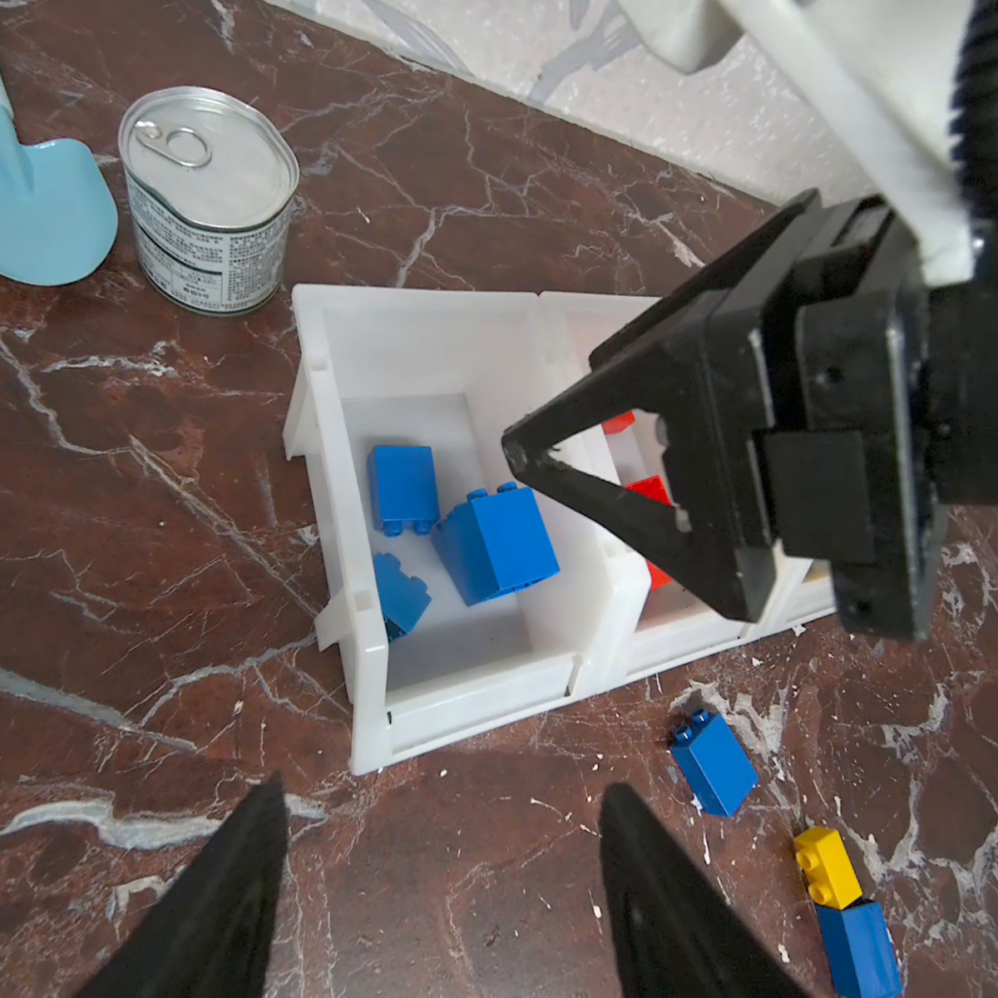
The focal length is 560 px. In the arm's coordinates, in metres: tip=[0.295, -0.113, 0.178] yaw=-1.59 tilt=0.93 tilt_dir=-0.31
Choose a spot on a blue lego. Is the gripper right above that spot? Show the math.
Blue lego: at (491, 542)
Spot straight below the gripper: (289, 783)
Gap right in the picture ≈ 0.065 m
Gap up in the picture ≈ 0.087 m
Picture right, in the arm's axes = (cos(yaw), sin(yaw)) = (cos(-1.59), sin(-1.59)) = (-0.019, -1.000)
Picture up, in the arm's axes = (-sin(yaw), cos(yaw)) = (1.000, -0.019)
Move = gap right * picture right + gap up * picture up = 0.065 * (-0.019, -1.000) + 0.087 * (1.000, -0.019) = (0.086, -0.067) m
Target = tip + move = (0.295, -0.113) + (0.086, -0.067) = (0.381, -0.180) m
Distance to move = sqrt(0.086^2 + (-0.067)^2) = 0.109 m
Lined up (within 0.02 m)? 0.109 >= 0.02, so no
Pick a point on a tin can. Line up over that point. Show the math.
Tin can: at (209, 160)
Spot straight below the gripper: (289, 783)
Gap right in the picture ≈ -0.071 m
Gap up in the picture ≈ 0.247 m
Picture right, in the arm's axes = (cos(yaw), sin(yaw)) = (cos(-1.59), sin(-1.59)) = (-0.019, -1.000)
Picture up, in the arm's axes = (-sin(yaw), cos(yaw)) = (1.000, -0.019)
Move = gap right * picture right + gap up * picture up = -0.071 * (-0.019, -1.000) + 0.247 * (1.000, -0.019) = (0.248, 0.066) m
Target = tip + move = (0.295, -0.113) + (0.248, 0.066) = (0.543, -0.047) m
Distance to move = sqrt(0.248^2 + 0.066^2) = 0.257 m
Lined up already (within 0.02 m)? 0.257 >= 0.02, so no
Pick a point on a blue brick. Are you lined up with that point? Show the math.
Blue brick: at (857, 941)
Spot straight below the gripper: (289, 783)
Gap right in the picture ≈ 0.302 m
Gap up in the picture ≈ -0.075 m
Picture right, in the arm's axes = (cos(yaw), sin(yaw)) = (cos(-1.59), sin(-1.59)) = (-0.019, -1.000)
Picture up, in the arm's axes = (-sin(yaw), cos(yaw)) = (1.000, -0.019)
Move = gap right * picture right + gap up * picture up = 0.302 * (-0.019, -1.000) + (-0.075) * (1.000, -0.019) = (-0.081, -0.301) m
Target = tip + move = (0.295, -0.113) + (-0.081, -0.301) = (0.214, -0.414) m
Distance to move = sqrt((-0.081)^2 + (-0.301)^2) = 0.312 m
Lined up (within 0.02 m)? 0.312 >= 0.02, so no
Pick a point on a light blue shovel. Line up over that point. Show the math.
Light blue shovel: at (26, 209)
Spot straight below the gripper: (289, 783)
Gap right in the picture ≈ -0.153 m
Gap up in the picture ≈ 0.240 m
Picture right, in the arm's axes = (cos(yaw), sin(yaw)) = (cos(-1.59), sin(-1.59)) = (-0.019, -1.000)
Picture up, in the arm's axes = (-sin(yaw), cos(yaw)) = (1.000, -0.019)
Move = gap right * picture right + gap up * picture up = -0.153 * (-0.019, -1.000) + 0.240 * (1.000, -0.019) = (0.243, 0.148) m
Target = tip + move = (0.295, -0.113) + (0.243, 0.148) = (0.538, 0.035) m
Distance to move = sqrt(0.243^2 + 0.148^2) = 0.285 m
Lined up already (within 0.02 m)? 0.285 >= 0.02, so no
